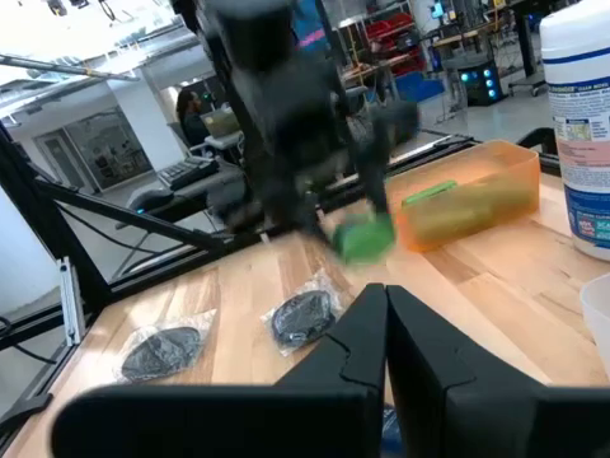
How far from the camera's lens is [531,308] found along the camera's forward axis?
33.3 centimetres

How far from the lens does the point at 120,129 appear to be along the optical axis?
486.3 cm

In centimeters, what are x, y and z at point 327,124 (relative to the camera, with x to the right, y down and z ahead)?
(1.7, -7.9, 31.0)

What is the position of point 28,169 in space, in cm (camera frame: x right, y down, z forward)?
(-42.7, -9.2, 68.4)

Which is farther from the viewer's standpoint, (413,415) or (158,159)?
(158,159)

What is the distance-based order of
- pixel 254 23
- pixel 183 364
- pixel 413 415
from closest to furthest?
pixel 413 415
pixel 254 23
pixel 183 364

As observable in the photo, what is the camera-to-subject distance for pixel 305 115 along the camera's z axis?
29.1 cm

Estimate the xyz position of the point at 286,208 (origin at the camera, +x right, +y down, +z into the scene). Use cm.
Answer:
(-1.3, -1.6, 31.6)

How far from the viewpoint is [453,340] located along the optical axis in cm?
7.1

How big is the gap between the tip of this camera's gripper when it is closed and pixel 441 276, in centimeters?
34.7

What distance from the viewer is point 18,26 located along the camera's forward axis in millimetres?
4266

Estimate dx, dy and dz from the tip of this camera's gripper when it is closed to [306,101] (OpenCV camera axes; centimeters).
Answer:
(-2.0, -10.7, 17.8)

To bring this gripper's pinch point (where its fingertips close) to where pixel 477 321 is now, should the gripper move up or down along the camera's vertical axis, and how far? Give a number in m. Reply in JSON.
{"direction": "down", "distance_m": 0.061}

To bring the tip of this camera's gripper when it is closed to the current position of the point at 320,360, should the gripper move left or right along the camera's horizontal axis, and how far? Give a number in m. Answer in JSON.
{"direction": "left", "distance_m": 0.019}

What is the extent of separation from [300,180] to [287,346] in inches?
7.48

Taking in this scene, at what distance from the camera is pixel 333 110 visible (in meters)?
0.299

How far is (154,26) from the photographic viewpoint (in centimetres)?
475.9

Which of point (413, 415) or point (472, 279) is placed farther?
point (472, 279)

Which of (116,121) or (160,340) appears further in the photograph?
(116,121)

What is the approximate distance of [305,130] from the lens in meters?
0.305

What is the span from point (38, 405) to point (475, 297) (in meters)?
0.513

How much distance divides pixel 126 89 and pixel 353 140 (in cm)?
507.6

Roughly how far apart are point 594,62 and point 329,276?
1.175 feet

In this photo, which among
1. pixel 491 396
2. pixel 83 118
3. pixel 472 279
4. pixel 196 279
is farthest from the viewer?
pixel 83 118

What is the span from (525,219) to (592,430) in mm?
493

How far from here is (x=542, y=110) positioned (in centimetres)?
312.5

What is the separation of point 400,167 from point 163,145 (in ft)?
15.081
